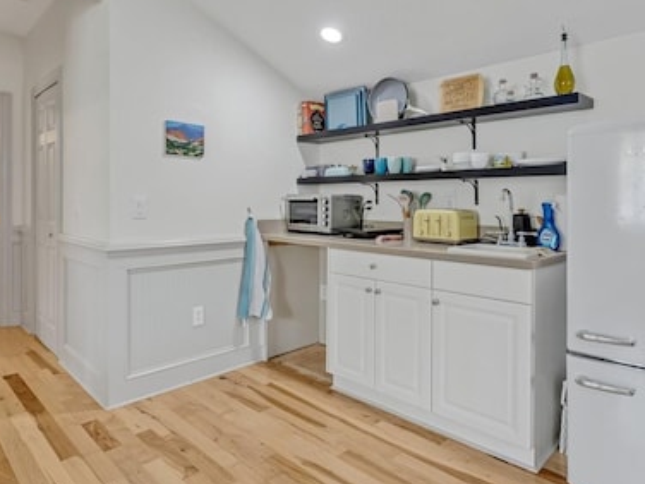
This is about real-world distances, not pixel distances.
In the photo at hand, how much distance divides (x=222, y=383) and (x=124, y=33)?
2.22m

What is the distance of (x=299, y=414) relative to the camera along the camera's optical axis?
8.69ft

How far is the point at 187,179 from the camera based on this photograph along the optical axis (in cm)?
293

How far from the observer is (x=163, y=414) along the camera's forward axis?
263 cm

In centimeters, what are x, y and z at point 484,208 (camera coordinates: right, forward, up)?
(96, 283, 21)

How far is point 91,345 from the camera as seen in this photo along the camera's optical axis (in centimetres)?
287

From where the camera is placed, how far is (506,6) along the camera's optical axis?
7.43 ft

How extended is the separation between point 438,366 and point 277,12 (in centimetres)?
220

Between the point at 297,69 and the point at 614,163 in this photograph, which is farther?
the point at 297,69

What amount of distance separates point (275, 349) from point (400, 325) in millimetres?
1306

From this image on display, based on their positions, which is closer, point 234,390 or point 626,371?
point 626,371

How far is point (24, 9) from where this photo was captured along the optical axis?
3.34 metres

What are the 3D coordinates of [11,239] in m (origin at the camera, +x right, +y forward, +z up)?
(-2.79, 4.07, 0.03)

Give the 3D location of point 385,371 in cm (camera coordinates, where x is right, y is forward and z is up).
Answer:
(33, 265, -69)

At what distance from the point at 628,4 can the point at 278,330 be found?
2.84 meters

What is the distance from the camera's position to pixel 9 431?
239 centimetres

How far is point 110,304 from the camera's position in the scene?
2.66 metres

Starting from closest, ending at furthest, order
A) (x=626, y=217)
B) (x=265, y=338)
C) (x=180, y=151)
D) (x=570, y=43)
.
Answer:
(x=626, y=217)
(x=570, y=43)
(x=180, y=151)
(x=265, y=338)

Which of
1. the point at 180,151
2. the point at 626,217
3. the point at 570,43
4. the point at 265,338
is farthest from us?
the point at 265,338

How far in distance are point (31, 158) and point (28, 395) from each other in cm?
211

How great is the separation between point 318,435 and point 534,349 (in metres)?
1.11

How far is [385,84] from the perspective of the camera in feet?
10.2

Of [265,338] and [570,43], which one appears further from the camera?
[265,338]
